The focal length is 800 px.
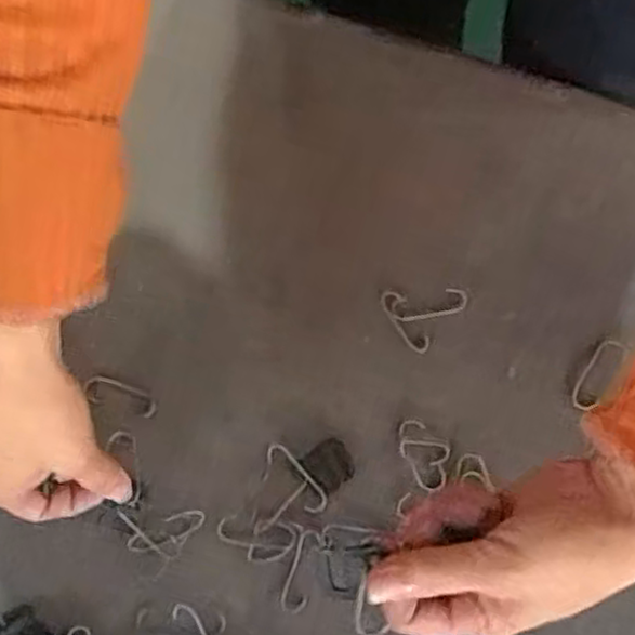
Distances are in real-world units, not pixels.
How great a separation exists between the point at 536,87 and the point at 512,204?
0.08 m

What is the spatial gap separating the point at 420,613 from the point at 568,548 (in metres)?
0.07

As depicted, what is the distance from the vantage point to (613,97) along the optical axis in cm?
51.6

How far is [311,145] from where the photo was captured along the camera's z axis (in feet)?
1.62

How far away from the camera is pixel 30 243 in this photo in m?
0.32

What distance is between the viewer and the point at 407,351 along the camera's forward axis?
45.8 centimetres

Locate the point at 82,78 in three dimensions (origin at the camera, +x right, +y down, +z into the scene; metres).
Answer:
(-0.089, -0.088, 0.311)

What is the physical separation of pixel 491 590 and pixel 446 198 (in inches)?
9.93

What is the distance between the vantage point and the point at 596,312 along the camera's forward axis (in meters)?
0.47

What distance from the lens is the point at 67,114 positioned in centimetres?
31.1

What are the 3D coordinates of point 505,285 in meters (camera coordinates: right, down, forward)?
(0.107, -0.017, 0.471)

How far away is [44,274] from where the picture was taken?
0.32 metres

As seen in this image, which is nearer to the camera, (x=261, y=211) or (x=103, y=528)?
(x=103, y=528)

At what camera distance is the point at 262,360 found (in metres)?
0.46

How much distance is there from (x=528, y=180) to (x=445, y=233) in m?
0.06

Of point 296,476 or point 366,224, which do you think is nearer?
point 296,476

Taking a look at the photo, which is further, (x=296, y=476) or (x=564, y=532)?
(x=296, y=476)

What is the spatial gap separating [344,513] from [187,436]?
9.7 centimetres

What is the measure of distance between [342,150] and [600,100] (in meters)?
0.16

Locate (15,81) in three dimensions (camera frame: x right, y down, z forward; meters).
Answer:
(-0.109, -0.084, 0.297)

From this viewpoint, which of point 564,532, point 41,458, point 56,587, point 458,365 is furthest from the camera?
point 458,365

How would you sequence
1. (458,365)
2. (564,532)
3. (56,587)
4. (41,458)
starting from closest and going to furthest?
(564,532) → (41,458) → (56,587) → (458,365)

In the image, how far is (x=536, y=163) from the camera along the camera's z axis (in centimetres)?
49.9
